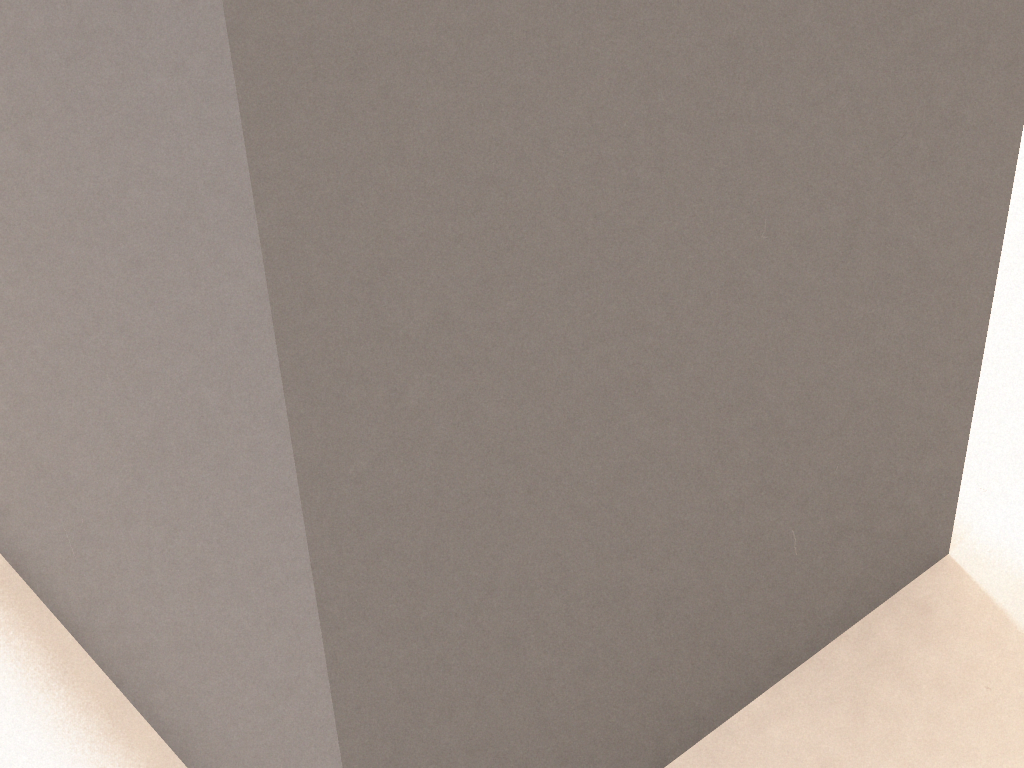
farther one between pixel (751, 693) and pixel (543, 316) ... Pixel (751, 693)
pixel (11, 413) range from camera ... 14.0 in
nearer to lens (pixel (662, 64) / pixel (1021, 171)) ... Pixel (662, 64)
camera range to pixel (203, 710) ... 13.0 in
pixel (86, 62) distance from lens ... 9.1 in
3D distance between pixel (11, 413) and pixel (203, 710) ... 3.5 in
direct distance pixel (1021, 171)–pixel (662, 64) ... 15.7 in
pixel (86, 62) → pixel (543, 316) length ... 3.4 in
